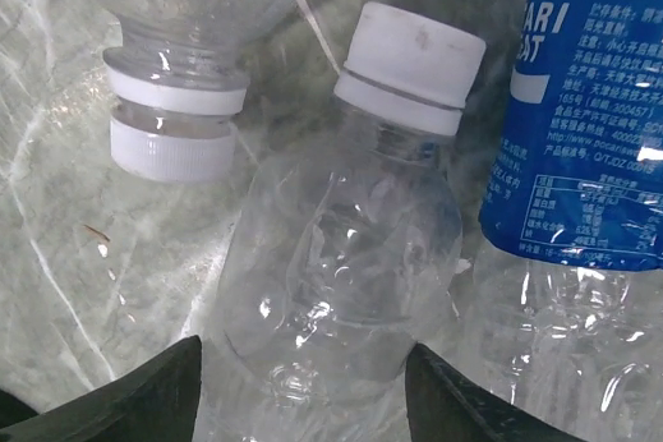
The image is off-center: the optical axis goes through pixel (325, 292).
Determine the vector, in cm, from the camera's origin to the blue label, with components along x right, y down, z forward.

(6.6, -2.8, 11.3)

